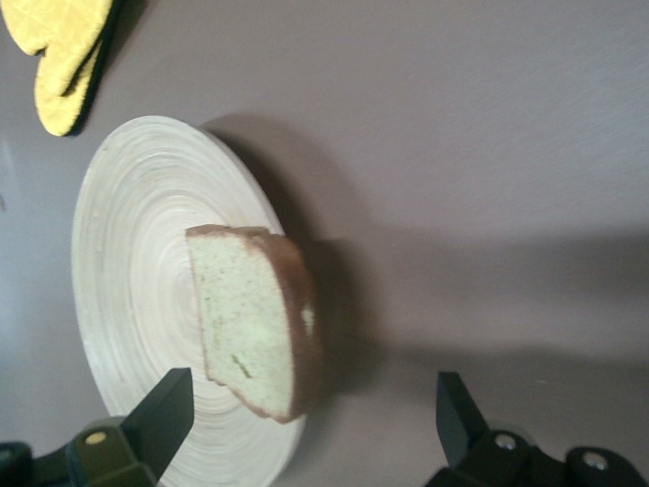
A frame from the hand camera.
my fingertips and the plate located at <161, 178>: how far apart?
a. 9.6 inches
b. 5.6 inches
a.
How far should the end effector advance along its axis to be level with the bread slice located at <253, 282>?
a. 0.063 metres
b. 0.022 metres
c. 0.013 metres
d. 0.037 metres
a.
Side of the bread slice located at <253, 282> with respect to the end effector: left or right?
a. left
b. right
a.
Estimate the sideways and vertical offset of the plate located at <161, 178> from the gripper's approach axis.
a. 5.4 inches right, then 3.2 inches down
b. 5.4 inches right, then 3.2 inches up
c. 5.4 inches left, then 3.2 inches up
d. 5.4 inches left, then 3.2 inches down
c.
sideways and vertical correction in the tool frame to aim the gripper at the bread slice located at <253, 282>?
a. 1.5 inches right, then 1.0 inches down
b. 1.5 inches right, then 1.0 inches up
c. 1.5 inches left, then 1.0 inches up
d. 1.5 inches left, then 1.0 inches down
c.
